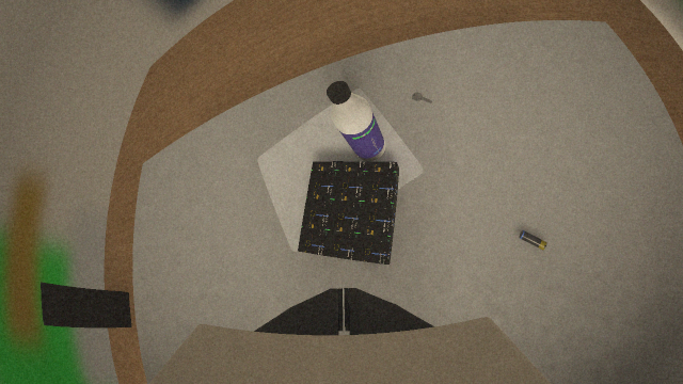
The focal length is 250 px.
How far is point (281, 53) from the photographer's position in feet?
6.862

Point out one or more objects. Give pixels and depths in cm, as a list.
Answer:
- bottle [355, 122]: 33.3 cm
- box [350, 210]: 40.4 cm
- battery [533, 240]: 30.3 cm
- key [419, 97]: 44.9 cm

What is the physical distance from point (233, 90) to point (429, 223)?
2.445 meters

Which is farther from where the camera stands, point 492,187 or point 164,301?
point 164,301

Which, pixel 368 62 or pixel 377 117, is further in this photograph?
pixel 368 62

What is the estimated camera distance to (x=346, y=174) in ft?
1.392

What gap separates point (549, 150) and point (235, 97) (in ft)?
8.006

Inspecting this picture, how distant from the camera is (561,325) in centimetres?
25.0

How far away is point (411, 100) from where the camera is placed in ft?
1.499

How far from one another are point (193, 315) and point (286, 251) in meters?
0.346

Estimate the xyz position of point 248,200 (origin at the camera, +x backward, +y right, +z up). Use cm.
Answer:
(-52.9, -21.0, -1.8)

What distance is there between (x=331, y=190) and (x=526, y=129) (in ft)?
1.264

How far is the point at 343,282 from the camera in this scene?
0.408 meters

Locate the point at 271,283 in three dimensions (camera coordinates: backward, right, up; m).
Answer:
(-0.454, -0.138, -0.181)

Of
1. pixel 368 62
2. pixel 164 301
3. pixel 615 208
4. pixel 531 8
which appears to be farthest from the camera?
pixel 531 8

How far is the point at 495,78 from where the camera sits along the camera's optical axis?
1.328 feet

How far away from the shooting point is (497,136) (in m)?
0.379

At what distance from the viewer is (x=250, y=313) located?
1.483 ft
